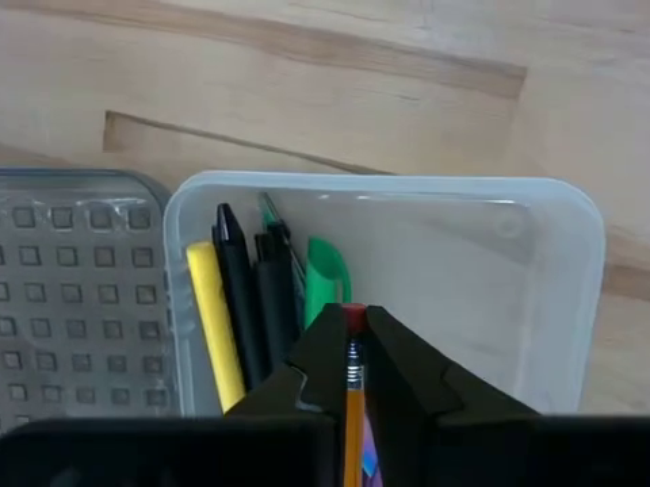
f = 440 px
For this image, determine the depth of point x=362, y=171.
17cm

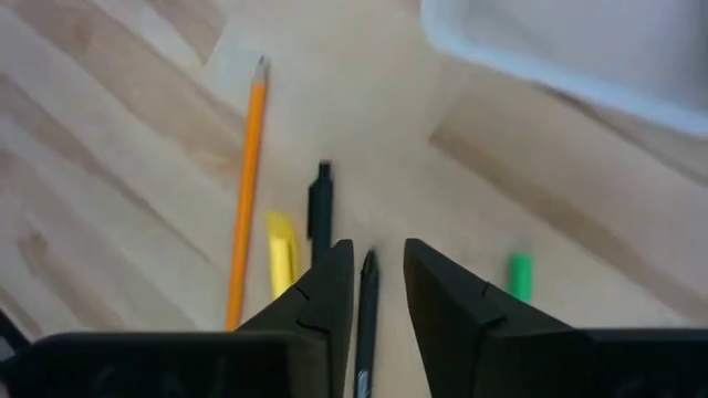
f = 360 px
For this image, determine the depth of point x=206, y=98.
21cm

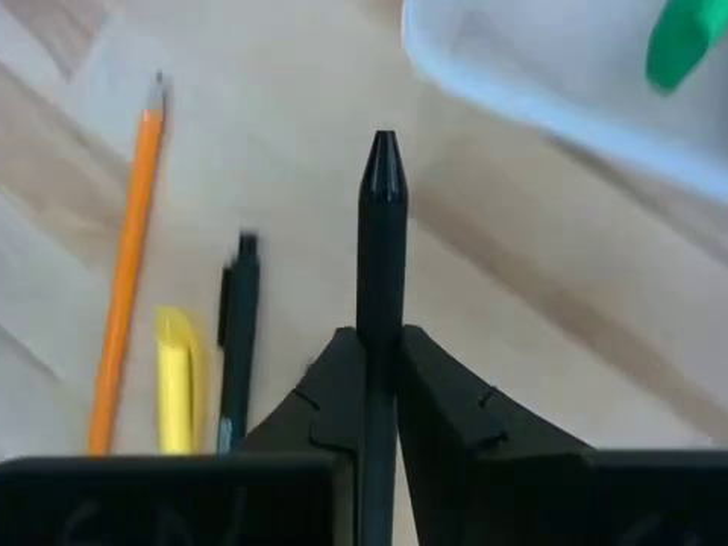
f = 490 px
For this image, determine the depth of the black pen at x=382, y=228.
10cm

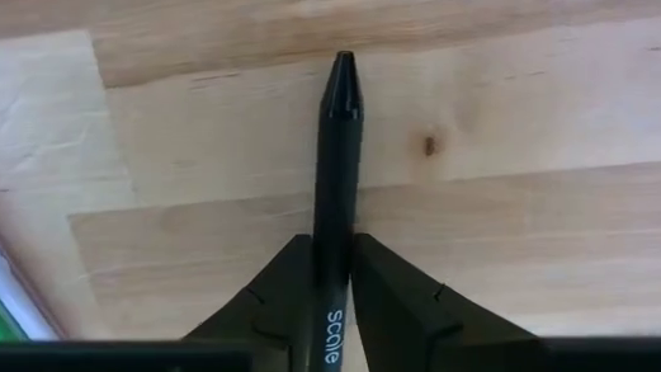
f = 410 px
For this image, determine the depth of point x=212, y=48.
9cm

